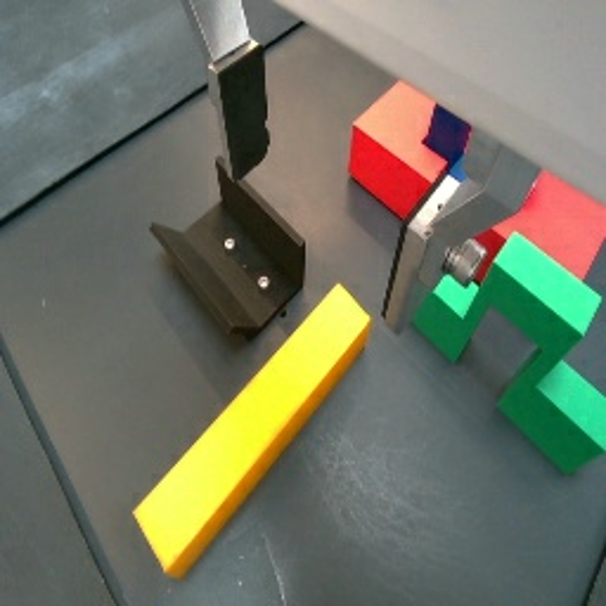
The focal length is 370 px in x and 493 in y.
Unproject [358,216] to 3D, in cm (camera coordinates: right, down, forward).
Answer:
(6.8, -7.0, 40.1)

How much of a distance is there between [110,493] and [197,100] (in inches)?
14.85

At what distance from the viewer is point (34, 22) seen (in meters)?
0.40

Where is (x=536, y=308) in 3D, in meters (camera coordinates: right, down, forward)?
(0.156, 0.003, 0.238)

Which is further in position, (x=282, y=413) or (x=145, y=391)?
(x=145, y=391)

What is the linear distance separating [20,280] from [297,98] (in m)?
0.36

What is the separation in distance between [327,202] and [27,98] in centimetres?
33.5

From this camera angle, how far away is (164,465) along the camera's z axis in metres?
0.29

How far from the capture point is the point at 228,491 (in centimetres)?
24.4

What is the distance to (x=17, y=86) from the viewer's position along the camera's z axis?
0.39m

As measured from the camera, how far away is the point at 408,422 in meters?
0.30

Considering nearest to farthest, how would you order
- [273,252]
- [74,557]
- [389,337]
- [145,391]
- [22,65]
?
1. [74,557]
2. [145,391]
3. [389,337]
4. [273,252]
5. [22,65]

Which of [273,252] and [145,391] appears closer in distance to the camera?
[145,391]

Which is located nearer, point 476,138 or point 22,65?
point 476,138

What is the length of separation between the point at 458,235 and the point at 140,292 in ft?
1.05

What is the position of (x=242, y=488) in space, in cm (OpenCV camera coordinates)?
(-3.8, 9.8, 25.9)

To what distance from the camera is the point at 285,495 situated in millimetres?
278

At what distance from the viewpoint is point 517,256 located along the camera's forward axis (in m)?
0.25

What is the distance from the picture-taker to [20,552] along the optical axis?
233 millimetres

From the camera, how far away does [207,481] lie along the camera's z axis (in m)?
0.25

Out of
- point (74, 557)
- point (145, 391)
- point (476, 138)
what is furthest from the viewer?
point (145, 391)

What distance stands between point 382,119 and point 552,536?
313 millimetres

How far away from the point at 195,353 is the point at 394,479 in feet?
0.61
